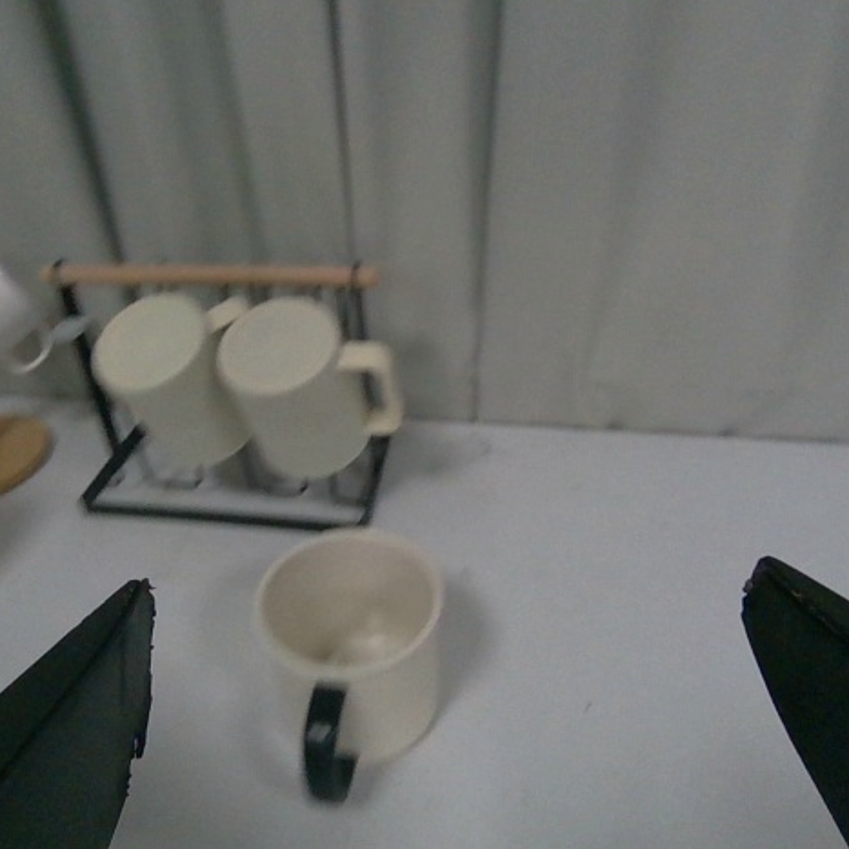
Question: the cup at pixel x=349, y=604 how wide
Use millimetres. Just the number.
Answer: 78

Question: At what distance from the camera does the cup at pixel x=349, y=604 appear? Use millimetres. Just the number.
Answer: 427

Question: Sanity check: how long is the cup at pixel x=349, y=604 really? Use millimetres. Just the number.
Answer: 119

